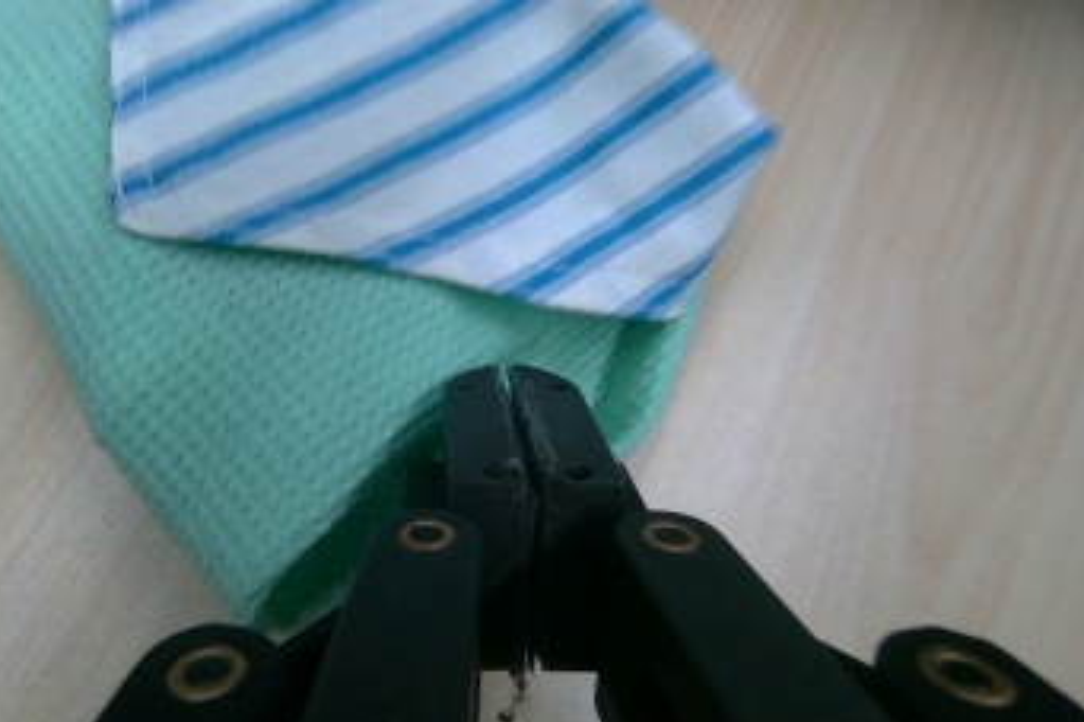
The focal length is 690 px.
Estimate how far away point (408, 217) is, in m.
0.10
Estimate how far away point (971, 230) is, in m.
0.15
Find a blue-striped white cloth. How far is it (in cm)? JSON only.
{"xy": [507, 147], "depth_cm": 12.8}
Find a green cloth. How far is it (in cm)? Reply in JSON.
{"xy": [259, 361], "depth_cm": 9.1}
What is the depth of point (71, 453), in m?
0.12
